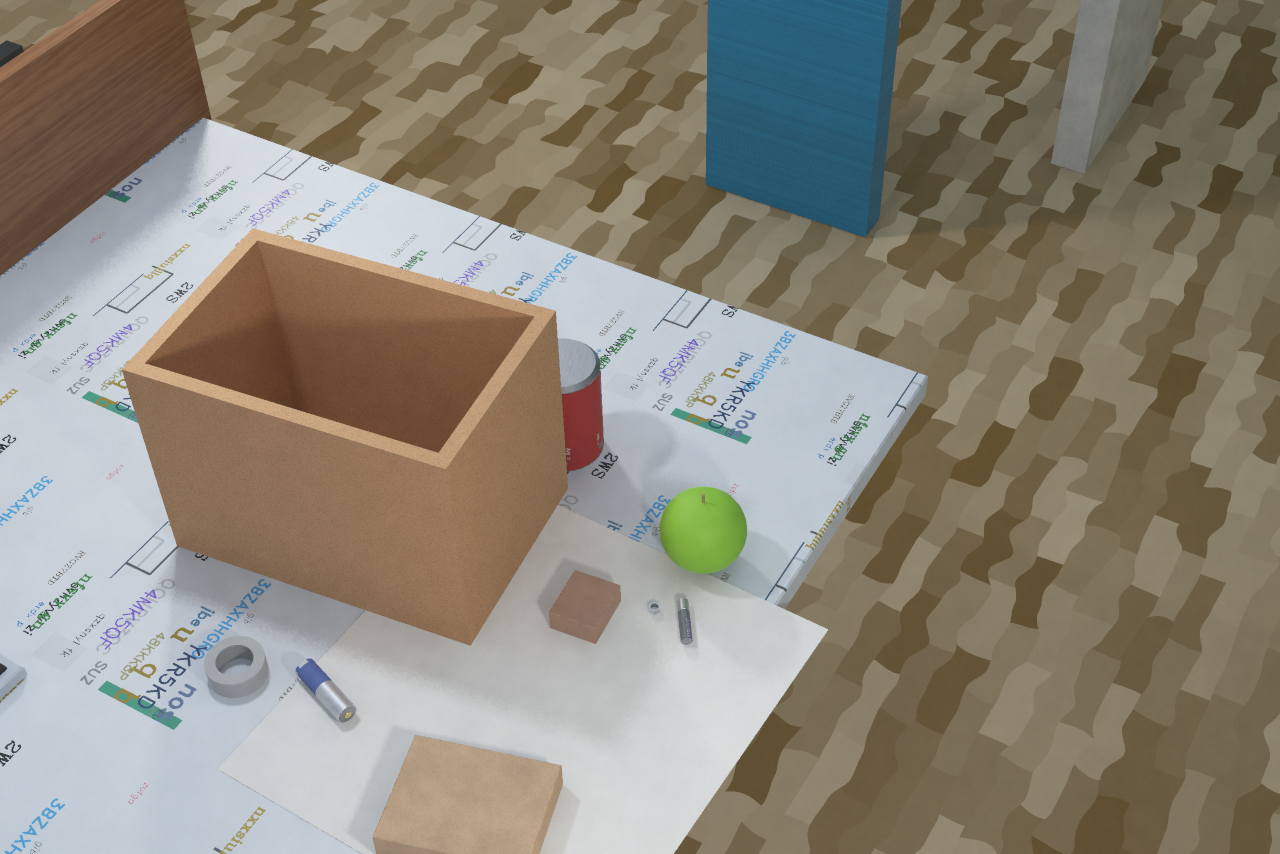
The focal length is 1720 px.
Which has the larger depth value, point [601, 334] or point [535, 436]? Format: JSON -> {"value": "point [601, 334]"}
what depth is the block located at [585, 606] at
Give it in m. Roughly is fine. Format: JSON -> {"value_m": 1.5}
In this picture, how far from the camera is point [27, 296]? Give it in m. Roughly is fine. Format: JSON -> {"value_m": 1.8}
